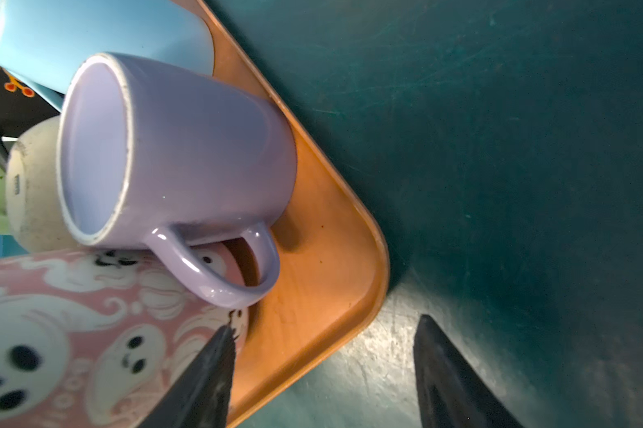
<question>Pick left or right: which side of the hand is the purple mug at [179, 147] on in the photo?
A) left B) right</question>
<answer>A)</answer>
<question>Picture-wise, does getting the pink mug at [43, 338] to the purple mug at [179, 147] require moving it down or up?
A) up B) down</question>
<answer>A)</answer>
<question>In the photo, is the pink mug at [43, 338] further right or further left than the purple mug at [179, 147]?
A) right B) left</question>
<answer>B)</answer>
